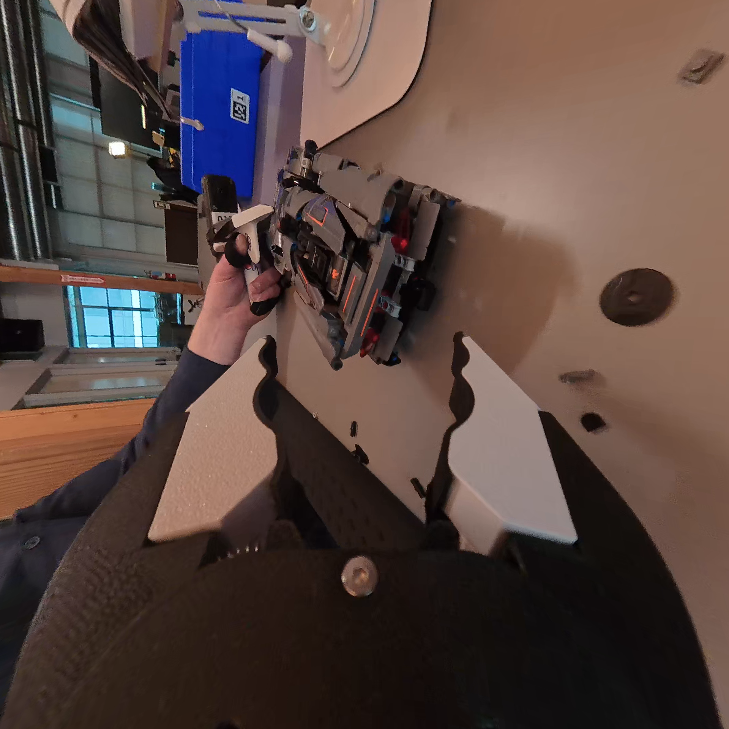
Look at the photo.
viewer distance to point (706, 144): 0.114 m
estimated depth of point (114, 516): 0.061 m
point (393, 2) depth value: 0.243 m
farther one between point (260, 343) and point (26, 252): point (26, 252)
distance between point (114, 516) and point (26, 252): 7.262 m
point (698, 111) z distance from camera: 0.115 m
distance point (260, 343) to point (698, 111): 0.188 m
point (621, 226) z-depth: 0.136 m
